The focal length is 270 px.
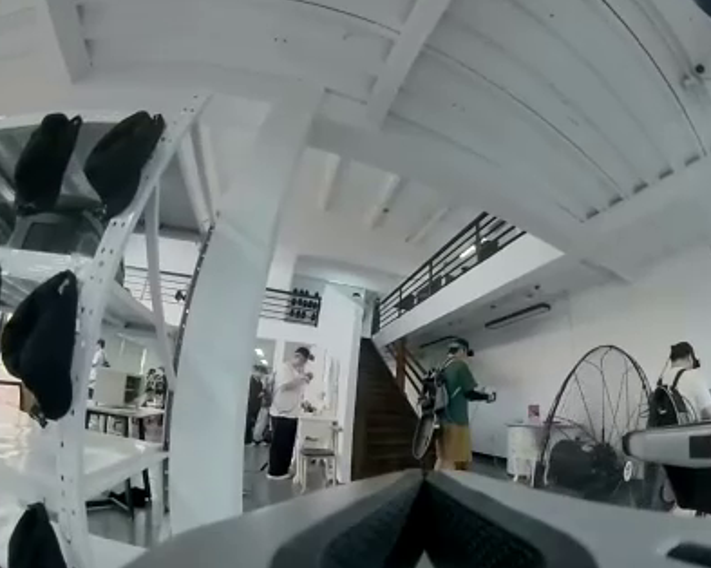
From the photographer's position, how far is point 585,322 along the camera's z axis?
9.159 feet

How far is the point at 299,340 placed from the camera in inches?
283.71

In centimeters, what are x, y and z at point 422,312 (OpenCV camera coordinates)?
(124.2, 50.9, 498.1)

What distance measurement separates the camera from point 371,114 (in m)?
1.491

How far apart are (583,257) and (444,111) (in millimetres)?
1924

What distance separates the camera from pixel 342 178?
6876 millimetres

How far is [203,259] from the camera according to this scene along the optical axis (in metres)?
1.027

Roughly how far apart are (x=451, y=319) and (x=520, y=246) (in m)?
1.976

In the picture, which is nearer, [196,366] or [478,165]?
[196,366]

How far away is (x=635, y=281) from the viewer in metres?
2.221

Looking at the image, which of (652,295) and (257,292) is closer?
(257,292)

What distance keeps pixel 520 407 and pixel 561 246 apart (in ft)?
9.057

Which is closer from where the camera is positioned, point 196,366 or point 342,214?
point 196,366

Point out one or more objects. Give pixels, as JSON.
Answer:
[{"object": "staircase", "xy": [382, 407]}]

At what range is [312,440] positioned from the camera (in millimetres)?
2949

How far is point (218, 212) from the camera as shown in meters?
1.091

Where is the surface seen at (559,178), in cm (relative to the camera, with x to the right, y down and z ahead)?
(151.2, -90.3, 171.6)

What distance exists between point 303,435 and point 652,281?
15.143ft
